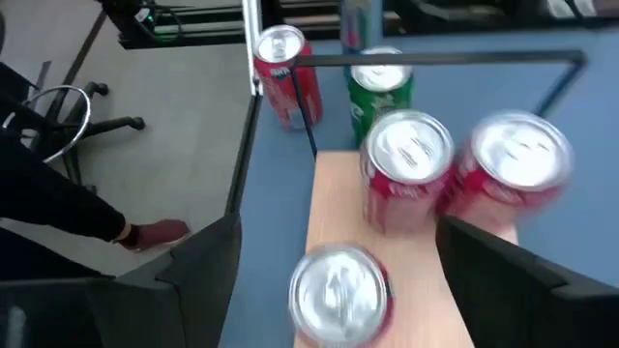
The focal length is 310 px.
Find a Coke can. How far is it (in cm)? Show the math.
Location: (340, 298)
Edge pixels: (289, 295), (392, 295)
Span in the image = 392 - 289 = 103 px
Actual span ≈ 5.6 cm
Distance from the camera = focal length × actual span / span in the image = 310 × 5.6 / 103 = 16.9 cm
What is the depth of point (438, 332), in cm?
25.9
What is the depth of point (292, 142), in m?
0.41
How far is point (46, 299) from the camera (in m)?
0.04
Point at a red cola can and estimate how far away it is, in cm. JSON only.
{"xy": [515, 163], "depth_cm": 19.1}
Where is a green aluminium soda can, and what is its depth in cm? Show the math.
Location: (381, 82)
Edge pixels: (350, 105), (410, 105)
Span in the image = 410 - 350 = 60 px
Actual span ≈ 5.9 cm
Distance from the camera = focal length × actual span / span in the image = 310 × 5.9 / 60 = 30.5 cm
